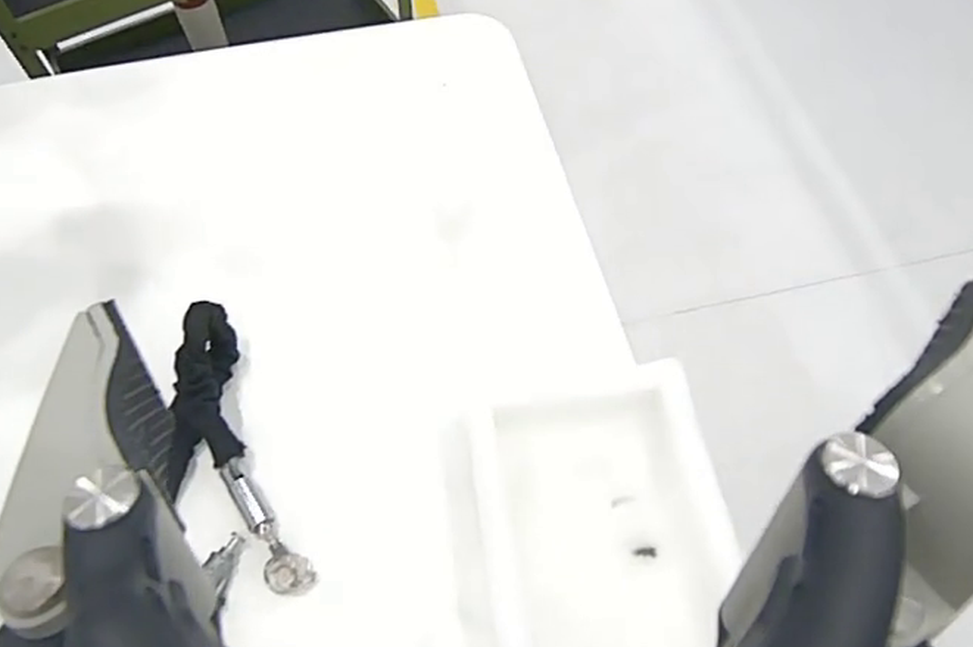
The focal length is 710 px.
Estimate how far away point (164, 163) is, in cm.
65.5
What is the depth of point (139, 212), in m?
0.626
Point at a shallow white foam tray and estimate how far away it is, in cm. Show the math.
Position in the image: (607, 533)
Edge pixels: (486, 574), (726, 509)
Apparent size = √((726 - 486)² + (574 - 509)²) = 249 px
True size ≈ 16.0 cm
Distance from the camera = focal length × true size / apparent size = 710 × 16.0 / 249 = 45.6 cm
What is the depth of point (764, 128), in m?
1.544
